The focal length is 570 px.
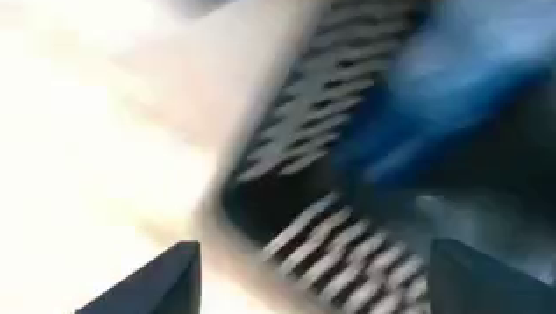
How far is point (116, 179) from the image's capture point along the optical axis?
22.5 cm

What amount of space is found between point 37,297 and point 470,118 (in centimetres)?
19.3

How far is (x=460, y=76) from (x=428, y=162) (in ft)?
0.092

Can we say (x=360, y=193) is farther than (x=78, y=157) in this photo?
No

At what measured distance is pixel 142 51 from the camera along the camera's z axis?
214 millimetres

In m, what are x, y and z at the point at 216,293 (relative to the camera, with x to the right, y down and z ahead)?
(-0.023, 0.052, 0.217)

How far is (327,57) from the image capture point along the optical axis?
0.162 metres

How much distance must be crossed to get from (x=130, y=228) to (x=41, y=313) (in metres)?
0.064

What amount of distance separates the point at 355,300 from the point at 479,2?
0.339 ft

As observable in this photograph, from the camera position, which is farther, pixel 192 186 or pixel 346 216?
pixel 192 186

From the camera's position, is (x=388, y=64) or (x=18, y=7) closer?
(x=388, y=64)

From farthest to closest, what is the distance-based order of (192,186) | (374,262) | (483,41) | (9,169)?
(9,169) > (192,186) > (374,262) > (483,41)

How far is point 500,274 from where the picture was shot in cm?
8.7

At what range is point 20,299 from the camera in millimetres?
251

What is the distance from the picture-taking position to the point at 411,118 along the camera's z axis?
7.15 inches

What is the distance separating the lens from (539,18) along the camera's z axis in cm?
16.6

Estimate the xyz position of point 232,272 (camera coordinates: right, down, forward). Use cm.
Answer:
(-1.7, 4.3, 21.3)

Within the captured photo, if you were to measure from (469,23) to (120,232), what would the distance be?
0.490ft

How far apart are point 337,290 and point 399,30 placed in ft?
0.288

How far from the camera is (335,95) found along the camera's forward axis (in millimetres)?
174

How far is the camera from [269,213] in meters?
0.176

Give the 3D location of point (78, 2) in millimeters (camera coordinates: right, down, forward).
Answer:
(-76, -59, 220)

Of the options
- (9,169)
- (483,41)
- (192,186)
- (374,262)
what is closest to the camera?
(483,41)
